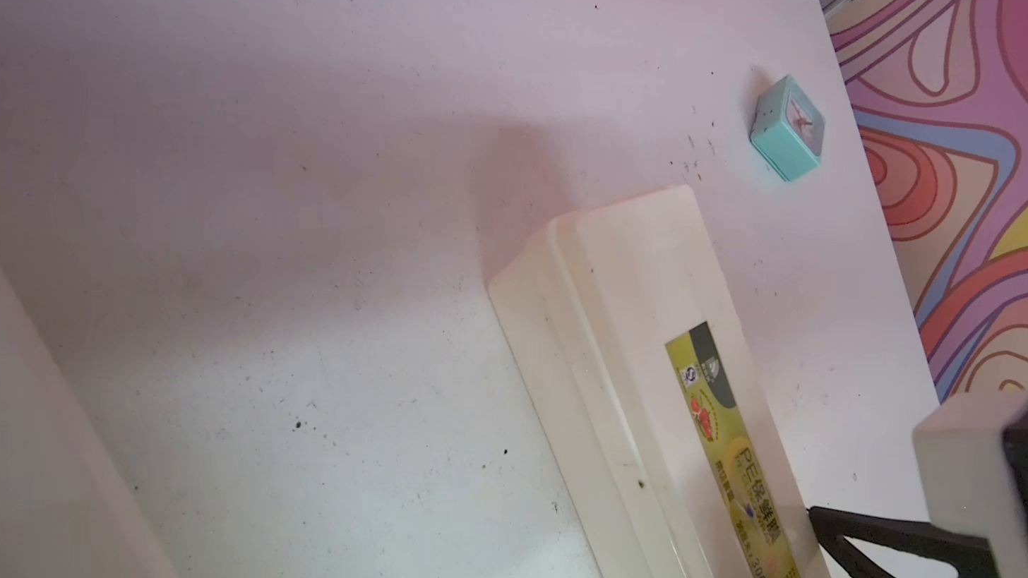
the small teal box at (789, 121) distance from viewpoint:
0.396 m
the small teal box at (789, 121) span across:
0.065 m
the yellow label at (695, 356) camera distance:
0.216 m
